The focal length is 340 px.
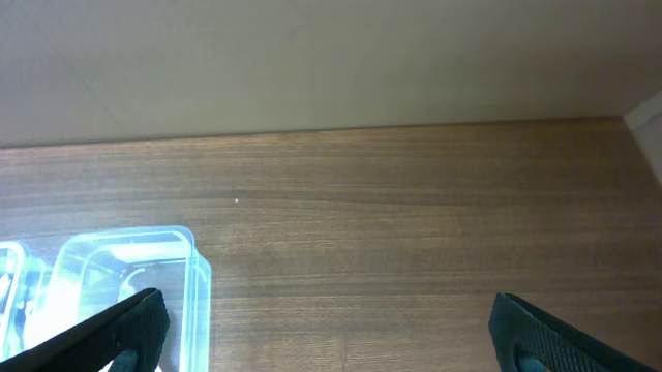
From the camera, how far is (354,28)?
34.7 cm

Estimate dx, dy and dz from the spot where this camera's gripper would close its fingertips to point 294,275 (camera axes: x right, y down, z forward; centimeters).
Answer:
(-4.2, 7.9, 32.5)

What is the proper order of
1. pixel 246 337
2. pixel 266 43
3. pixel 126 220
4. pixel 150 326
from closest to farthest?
pixel 150 326 → pixel 266 43 → pixel 246 337 → pixel 126 220

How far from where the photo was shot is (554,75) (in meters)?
0.44

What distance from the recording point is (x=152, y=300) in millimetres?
88

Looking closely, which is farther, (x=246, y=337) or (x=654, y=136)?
(x=654, y=136)

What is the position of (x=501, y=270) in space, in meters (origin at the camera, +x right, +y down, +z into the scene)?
(0.224, 0.111, 0.432)

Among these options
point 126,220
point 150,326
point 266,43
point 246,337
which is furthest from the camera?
point 126,220

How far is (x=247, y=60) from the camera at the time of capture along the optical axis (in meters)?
0.38

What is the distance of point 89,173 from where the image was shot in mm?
470

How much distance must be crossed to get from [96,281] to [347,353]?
29.6cm

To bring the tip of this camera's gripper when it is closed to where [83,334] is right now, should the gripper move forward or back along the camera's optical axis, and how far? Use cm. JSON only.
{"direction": "back", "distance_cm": 2.9}

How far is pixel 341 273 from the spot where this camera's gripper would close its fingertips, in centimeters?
33.8

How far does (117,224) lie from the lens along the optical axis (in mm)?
439

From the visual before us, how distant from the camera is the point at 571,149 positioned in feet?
1.69

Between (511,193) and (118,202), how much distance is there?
0.55 metres

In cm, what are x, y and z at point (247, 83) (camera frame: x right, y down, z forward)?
(-9.8, -12.4, 40.9)

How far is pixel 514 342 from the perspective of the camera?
83mm

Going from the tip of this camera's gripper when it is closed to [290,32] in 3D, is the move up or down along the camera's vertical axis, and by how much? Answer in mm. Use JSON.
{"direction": "up", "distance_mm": 192}

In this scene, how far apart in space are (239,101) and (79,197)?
0.26 meters

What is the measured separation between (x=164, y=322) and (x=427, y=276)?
0.38 m

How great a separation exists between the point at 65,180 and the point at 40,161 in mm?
53

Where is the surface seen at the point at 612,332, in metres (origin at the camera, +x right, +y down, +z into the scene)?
(0.346, 0.179, 0.404)

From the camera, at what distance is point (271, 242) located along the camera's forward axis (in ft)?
1.44

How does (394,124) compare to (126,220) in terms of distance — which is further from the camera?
(394,124)

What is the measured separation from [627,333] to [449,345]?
8.72 inches
